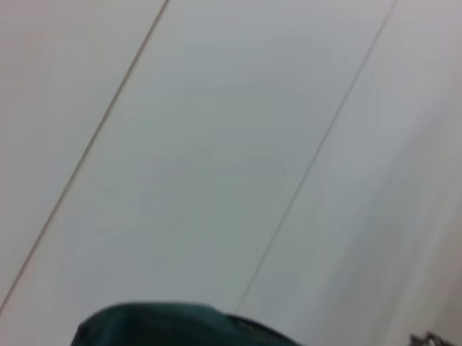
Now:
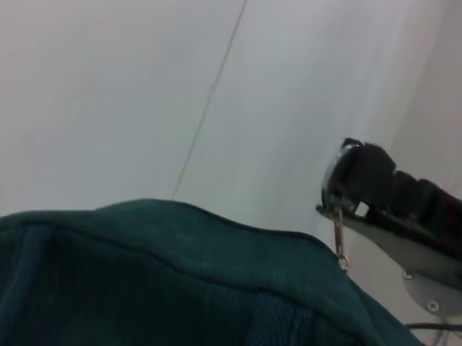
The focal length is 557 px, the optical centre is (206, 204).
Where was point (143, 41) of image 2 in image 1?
[235, 166]
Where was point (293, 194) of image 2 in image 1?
[355, 307]
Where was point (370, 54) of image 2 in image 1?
[444, 182]
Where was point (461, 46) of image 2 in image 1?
out of view
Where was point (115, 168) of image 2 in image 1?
[194, 270]
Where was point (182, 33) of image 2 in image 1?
[269, 160]
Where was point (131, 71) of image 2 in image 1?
[221, 190]
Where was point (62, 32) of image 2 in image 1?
[171, 158]
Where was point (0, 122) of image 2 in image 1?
[110, 227]
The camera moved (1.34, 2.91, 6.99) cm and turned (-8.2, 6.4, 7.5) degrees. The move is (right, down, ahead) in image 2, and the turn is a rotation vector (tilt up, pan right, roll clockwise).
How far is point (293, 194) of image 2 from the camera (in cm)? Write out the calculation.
Same point in image 1: (355, 307)
Lens distortion: small
Corrected for the turn = (355, 307) rotated by (8.2, -6.4, -7.5) degrees = (295, 209)
Shift in y = 209 - 194 = 15 px
Pixels from centre = 209 - 204 = 5 px
Depth = (focal length · move down - pixels from centre · move ahead) / shift = (557 · 2.91 - 5 · 6.99) / 15 = (1620.87 - 34.95) / 15 = 1585.92 / 15 = 105.7 cm
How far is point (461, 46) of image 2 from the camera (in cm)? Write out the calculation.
Same point in image 1: out of view, so can't triangulate
Depth ≈ 139.2 cm
